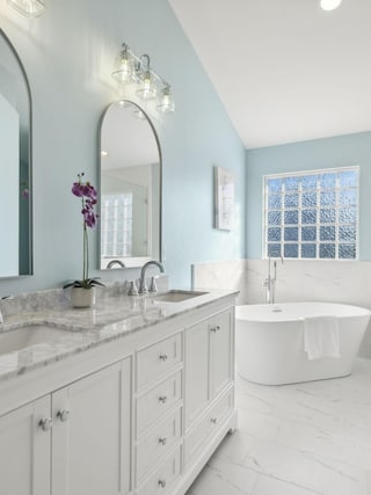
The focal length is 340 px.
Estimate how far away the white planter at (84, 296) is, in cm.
164.7
